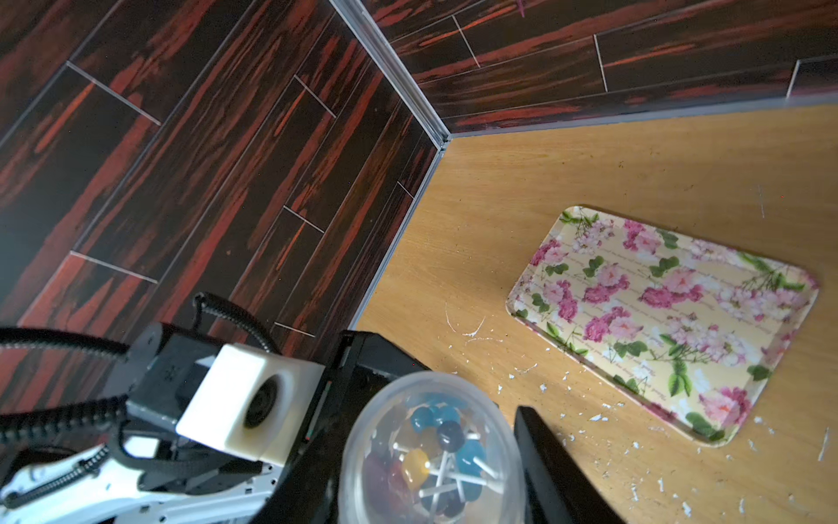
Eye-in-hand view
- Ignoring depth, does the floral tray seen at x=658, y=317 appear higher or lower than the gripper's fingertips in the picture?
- The floral tray seen at x=658, y=317 is higher in the picture.
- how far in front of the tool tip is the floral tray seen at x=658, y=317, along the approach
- 25.2 cm in the pointing direction.
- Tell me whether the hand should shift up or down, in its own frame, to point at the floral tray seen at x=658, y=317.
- Go down.
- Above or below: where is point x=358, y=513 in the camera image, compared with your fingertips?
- Point x=358, y=513 appears below the fingertips in the camera image.
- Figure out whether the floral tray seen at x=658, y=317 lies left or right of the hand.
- Confirmed: right.
